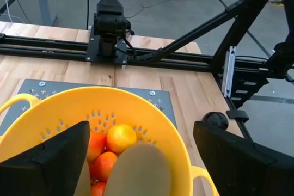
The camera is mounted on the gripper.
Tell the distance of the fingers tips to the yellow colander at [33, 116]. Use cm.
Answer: Approx. 10.4 cm.
